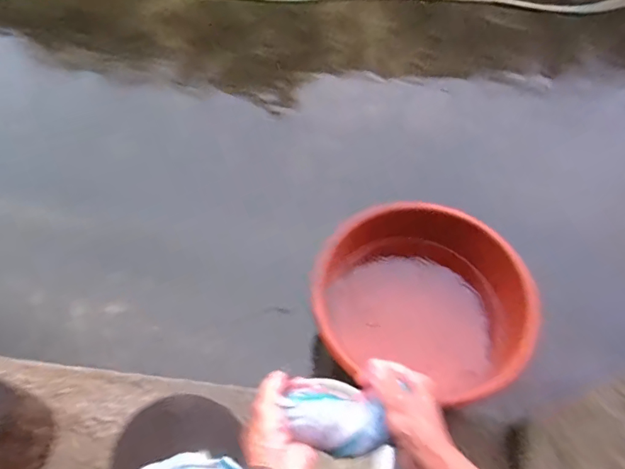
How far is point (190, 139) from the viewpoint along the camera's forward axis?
8.340ft

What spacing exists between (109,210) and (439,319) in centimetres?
196.5

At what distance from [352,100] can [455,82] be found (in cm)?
49.4

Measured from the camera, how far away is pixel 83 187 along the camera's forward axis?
245.7 cm

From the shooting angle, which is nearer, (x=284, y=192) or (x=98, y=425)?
(x=98, y=425)

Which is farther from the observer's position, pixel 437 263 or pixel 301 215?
pixel 301 215

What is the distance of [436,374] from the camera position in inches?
46.38

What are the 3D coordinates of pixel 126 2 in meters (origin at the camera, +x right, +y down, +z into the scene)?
(-0.964, -1.199, 2.385)

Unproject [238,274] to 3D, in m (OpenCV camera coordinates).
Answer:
(-0.439, 0.241, 2.742)

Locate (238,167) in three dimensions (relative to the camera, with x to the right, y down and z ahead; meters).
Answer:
(-0.417, -0.382, 2.608)

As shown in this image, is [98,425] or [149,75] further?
[149,75]

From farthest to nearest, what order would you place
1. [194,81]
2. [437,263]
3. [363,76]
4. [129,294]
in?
[194,81], [363,76], [129,294], [437,263]

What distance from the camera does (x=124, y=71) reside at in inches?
95.09

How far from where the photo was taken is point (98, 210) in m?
2.507

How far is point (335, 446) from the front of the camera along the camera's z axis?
424 millimetres

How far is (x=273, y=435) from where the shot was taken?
0.401m

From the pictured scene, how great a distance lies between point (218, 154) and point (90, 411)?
1659 millimetres

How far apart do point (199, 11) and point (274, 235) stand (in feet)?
4.142

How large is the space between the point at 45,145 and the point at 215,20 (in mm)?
1081

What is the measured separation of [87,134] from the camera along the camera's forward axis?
7.910 feet

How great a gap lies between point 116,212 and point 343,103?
137.1 centimetres

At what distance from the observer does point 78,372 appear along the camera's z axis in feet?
4.133

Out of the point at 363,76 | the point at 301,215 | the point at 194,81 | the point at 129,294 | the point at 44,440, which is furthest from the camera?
the point at 301,215
